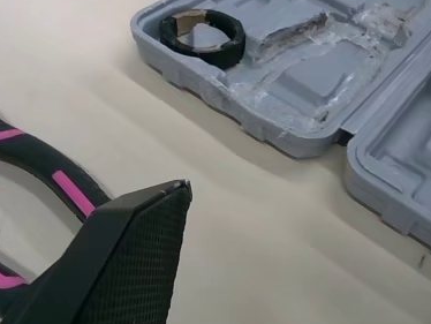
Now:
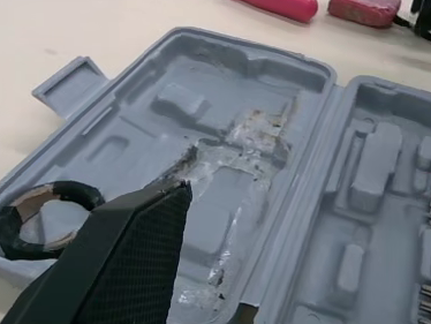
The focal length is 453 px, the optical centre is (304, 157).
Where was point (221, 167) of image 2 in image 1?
[344, 40]
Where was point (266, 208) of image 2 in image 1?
[376, 77]
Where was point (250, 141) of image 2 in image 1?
[375, 25]
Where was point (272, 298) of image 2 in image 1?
[368, 131]
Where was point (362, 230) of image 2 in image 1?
out of view
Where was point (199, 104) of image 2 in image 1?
out of view
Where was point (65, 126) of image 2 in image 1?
out of view
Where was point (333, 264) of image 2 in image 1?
[425, 132]
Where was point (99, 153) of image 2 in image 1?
[245, 1]
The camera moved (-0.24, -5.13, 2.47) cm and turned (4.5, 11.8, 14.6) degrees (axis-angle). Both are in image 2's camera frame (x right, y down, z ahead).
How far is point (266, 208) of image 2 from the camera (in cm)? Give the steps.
Same point in image 1: (376, 77)
Lens distortion: small
With the camera's turn undone = (376, 77) rotated by (-4.5, -11.8, -14.6) degrees = (265, 110)
Disparity in y = 110 - 208 = -98 px
Pixels from centre = 110 - 157 = -47 px
Depth = (focal length · move down - pixels from centre · move ahead) / disparity = (453 · (-5.13) - (-47) · 2.47) / (-98) = (-2323.89 - (-116.09)) / (-98) = -2207.8 / (-98) = 22.5 cm
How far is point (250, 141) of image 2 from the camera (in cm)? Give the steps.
Same point in image 1: (375, 25)
Lens distortion: small
With the camera's turn undone = (375, 25) rotated by (-4.5, -11.8, -14.6) degrees = (251, 61)
Disparity in y = 61 - 141 = -80 px
Pixels from centre = 61 - 157 = -96 px
Depth = (focal length · move down - pixels from centre · move ahead) / disparity = (453 · (-5.13) - (-96) · 2.47) / (-80) = (-2323.89 - (-237.12)) / (-80) = -2086.77 / (-80) = 26.1 cm
